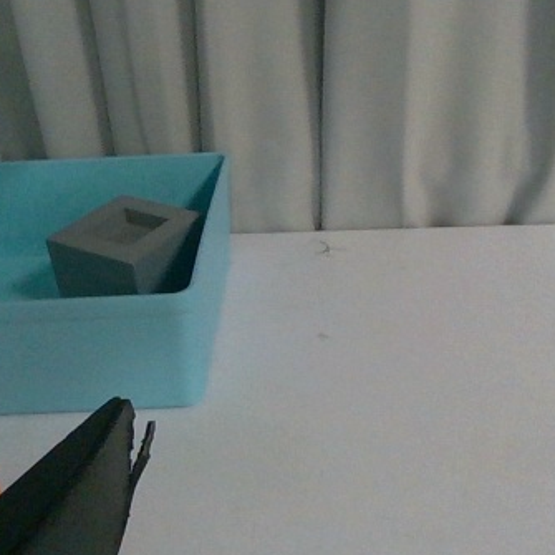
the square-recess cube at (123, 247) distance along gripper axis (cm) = 35.9
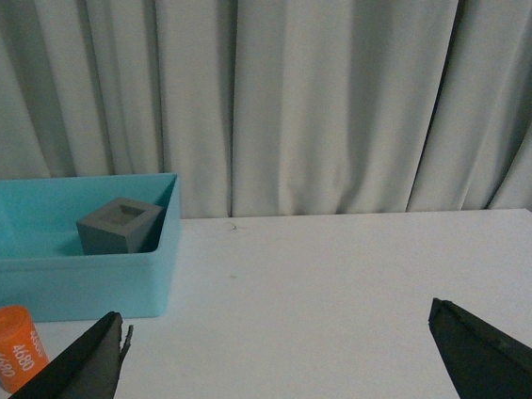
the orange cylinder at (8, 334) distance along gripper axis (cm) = 17.6
